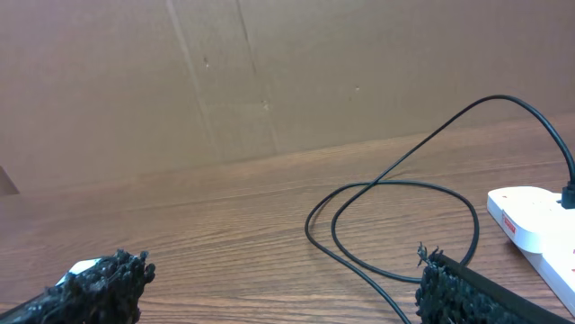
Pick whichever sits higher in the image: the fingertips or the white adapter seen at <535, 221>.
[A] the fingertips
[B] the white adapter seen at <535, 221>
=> B
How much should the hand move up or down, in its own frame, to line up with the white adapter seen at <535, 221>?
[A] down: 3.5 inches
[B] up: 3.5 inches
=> A
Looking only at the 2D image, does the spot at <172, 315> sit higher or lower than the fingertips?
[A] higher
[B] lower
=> B
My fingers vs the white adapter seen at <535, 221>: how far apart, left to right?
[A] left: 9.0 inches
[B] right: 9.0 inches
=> B
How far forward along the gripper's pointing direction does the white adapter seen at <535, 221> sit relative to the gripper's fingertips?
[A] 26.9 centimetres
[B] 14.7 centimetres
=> B
